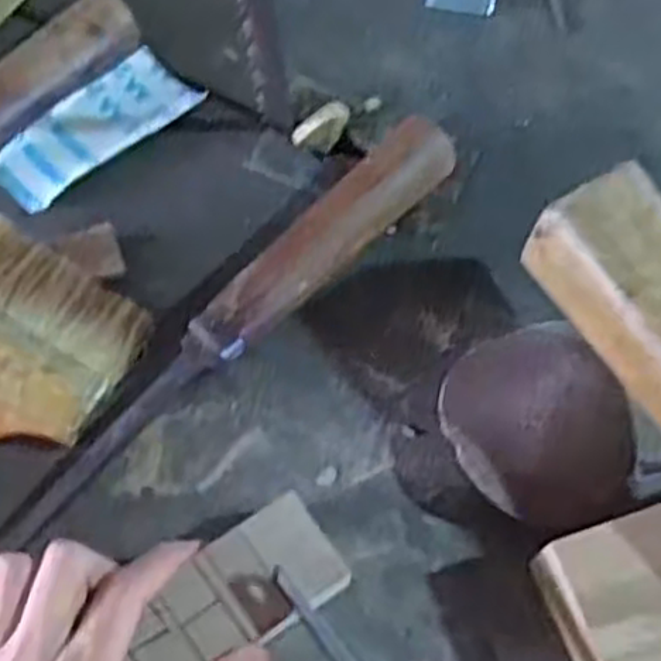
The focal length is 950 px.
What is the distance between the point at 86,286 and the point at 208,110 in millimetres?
113

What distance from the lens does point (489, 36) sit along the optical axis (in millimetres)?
510

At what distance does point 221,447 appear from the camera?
42.0 cm

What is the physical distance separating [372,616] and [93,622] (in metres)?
0.116

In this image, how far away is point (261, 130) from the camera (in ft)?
1.586

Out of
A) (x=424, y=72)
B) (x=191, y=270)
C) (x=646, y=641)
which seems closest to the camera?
(x=646, y=641)

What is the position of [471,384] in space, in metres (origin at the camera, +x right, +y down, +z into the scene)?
(0.061, 0.024, 0.416)

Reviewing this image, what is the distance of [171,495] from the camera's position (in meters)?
0.409

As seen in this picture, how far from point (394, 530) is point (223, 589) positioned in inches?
3.20

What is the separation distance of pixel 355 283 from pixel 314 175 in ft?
0.205

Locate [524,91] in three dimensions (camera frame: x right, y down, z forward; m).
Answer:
(0.099, -0.122, 0.497)

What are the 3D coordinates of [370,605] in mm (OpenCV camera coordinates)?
(17, 115, 393)

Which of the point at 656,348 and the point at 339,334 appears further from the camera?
the point at 339,334

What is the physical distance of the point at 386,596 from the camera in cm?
39.5

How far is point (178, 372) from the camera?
415 mm

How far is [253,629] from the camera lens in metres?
0.361

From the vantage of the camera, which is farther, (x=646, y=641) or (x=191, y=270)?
(x=191, y=270)

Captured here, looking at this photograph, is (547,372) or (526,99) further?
(526,99)

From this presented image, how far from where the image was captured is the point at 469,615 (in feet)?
1.292

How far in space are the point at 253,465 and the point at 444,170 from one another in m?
0.165

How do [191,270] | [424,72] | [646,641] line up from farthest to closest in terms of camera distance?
[424,72] > [191,270] > [646,641]

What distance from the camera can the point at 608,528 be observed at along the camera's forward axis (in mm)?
372

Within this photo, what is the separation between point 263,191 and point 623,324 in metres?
0.192
